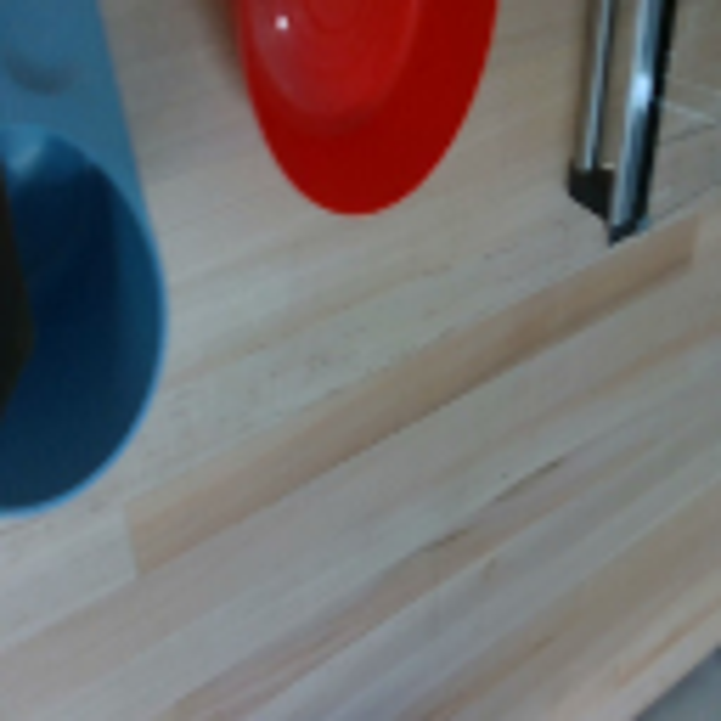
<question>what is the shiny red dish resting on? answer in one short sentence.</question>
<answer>the red dish is resting on a light wooden surface.</answer>
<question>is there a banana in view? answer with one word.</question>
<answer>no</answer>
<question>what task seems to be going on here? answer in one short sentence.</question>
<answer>it looks like a gripper is handling or moving dishes around a wooden countertop.</answer>
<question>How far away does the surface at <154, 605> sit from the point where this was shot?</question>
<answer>I'd say 37.5cm.</answer>
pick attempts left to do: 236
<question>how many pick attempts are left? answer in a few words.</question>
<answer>236 pick attempts</answer>
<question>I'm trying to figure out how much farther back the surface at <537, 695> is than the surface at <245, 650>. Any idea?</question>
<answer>18.6cm, approximately.</answer>
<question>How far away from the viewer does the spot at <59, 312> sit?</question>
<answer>28.0cm or so.</answer>
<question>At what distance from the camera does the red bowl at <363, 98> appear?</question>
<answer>Its depth is about 32.4cm.</answer>
